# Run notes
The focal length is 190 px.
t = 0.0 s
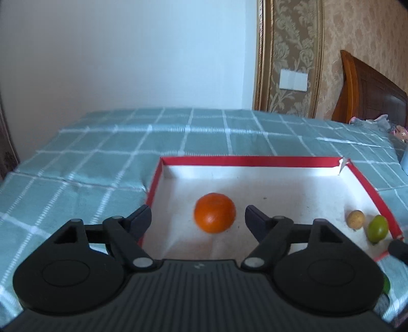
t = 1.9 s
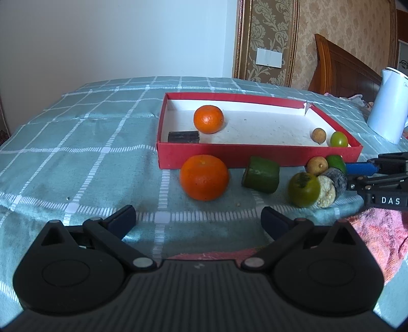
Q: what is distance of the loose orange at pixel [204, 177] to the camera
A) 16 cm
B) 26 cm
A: A)
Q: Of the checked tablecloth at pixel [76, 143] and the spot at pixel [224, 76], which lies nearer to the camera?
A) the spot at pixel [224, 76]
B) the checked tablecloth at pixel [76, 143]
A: B)
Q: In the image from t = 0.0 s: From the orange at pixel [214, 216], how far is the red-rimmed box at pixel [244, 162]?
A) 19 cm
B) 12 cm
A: B)
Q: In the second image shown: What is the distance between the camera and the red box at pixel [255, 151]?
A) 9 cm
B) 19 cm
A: B)
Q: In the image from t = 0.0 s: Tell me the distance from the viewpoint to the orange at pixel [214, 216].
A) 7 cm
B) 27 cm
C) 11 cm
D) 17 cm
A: D)
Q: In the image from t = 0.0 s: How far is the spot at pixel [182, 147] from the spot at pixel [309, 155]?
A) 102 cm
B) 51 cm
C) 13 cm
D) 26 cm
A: D)
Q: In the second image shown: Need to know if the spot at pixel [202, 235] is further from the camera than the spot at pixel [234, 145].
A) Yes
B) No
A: B)
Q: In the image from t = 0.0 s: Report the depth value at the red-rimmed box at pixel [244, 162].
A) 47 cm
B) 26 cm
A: B)
